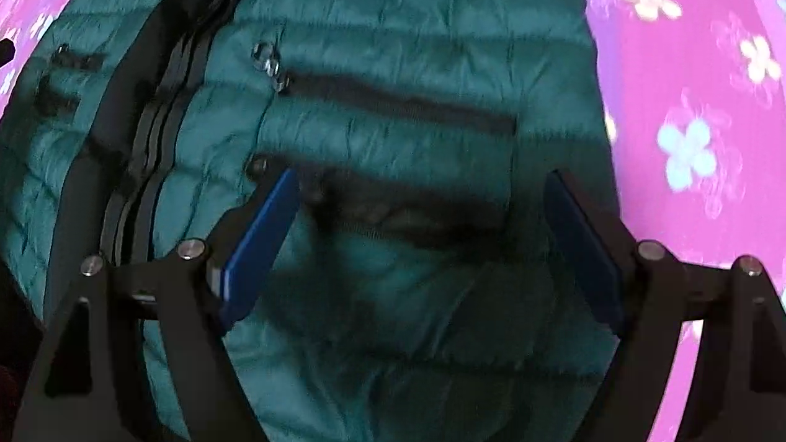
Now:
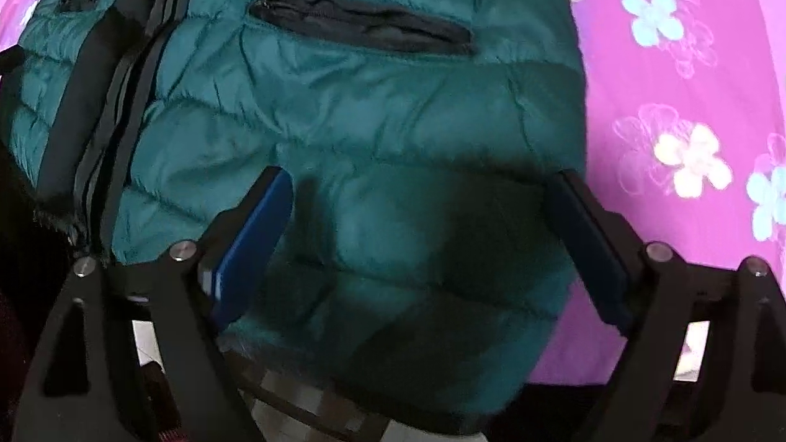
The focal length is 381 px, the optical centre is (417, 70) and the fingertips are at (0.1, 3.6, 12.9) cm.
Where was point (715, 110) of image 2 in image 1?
[738, 245]
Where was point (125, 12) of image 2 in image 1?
[106, 139]
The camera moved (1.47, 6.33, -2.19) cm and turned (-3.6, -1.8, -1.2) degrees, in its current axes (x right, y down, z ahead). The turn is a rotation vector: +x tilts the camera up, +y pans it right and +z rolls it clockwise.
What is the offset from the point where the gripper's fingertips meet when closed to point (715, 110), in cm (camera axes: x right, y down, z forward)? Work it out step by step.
Same point in image 1: (738, 245)
Lens distortion: too large to triangulate
Estimated depth ~ 14.6 cm
Right of the camera ~ 14.8 cm
Down from the camera ~ 2.0 cm
Offset = (right, down, depth) - fingertips = (14.8, 2.0, 14.6) - (0.1, 3.6, 12.9) = (14.7, -1.6, 1.7) cm
Between the fingers? no
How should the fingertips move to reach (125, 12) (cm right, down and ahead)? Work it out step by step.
Same point in image 1: (106, 139)
Lens distortion: too large to triangulate
Estimated depth ~ 18.4 cm
Right of the camera ~ -18.2 cm
Down from the camera ~ -3.6 cm
Offset = (right, down, depth) - fingertips = (-18.2, -3.6, 18.4) - (0.1, 3.6, 12.9) = (-18.3, -7.2, 5.5) cm
Between the fingers? no
